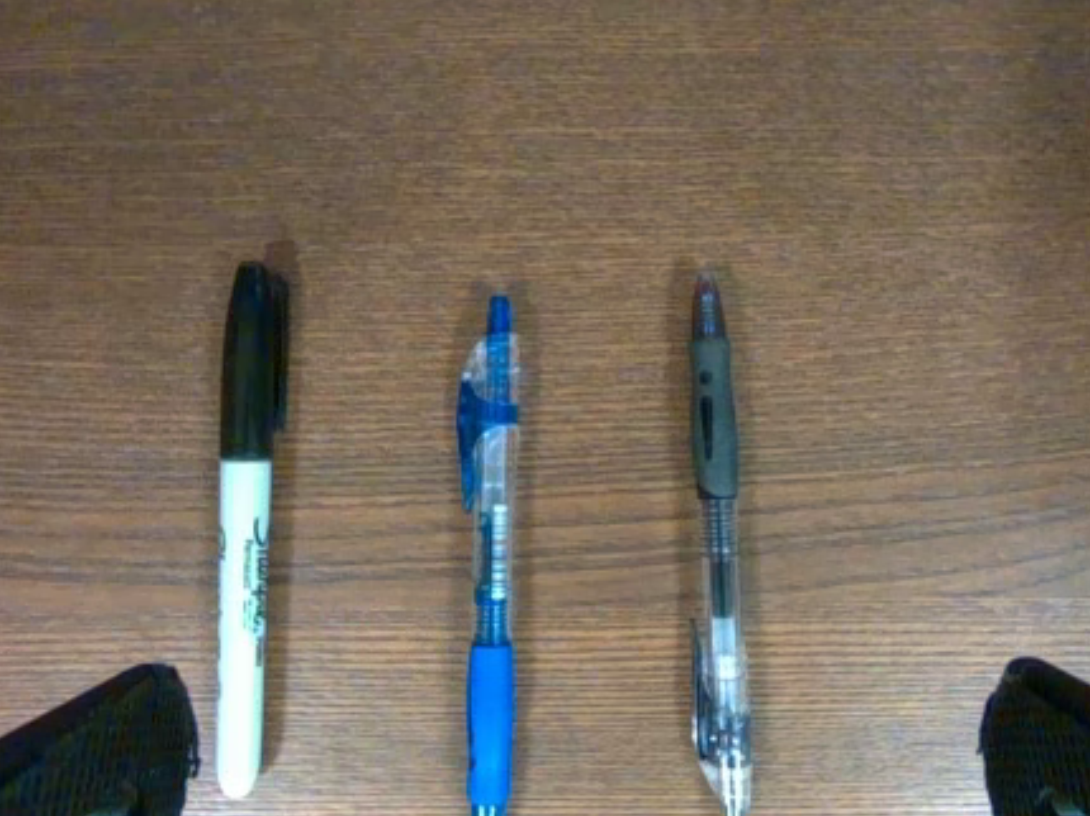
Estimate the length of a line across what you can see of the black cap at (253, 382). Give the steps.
Physical span ≈ 4.9 cm
Edges: (251, 458), (257, 265)
Span in pixels = √((257 - 251)² + (458 - 265)²) = 193 px
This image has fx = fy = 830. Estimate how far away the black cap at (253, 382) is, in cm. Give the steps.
Distance = focal length · physical span / span in pixels = 830 · 4.9 / 193 = 21.1 cm
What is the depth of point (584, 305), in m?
0.22
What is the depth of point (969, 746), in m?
0.21
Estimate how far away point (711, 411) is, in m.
0.21
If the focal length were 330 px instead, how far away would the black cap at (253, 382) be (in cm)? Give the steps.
Distance = focal length · physical span / span in pixels = 330 · 4.9 / 193 = 8.4 cm
